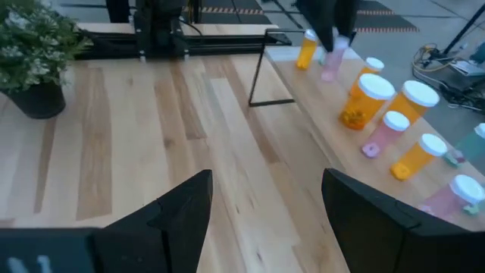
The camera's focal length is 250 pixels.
1. With the gripper opened to 40 mm, will the pink bottle near 395,124 fit between the fingers?
A) No B) Yes
B
2. What distance is there between the white cap near 420,93 and the pink bottle near 395,124?
A) 156 mm B) 287 mm C) 84 mm
C
3. From the image, estimate how long the pink bottle near 395,124 really is.
A) 32 mm B) 65 mm
B
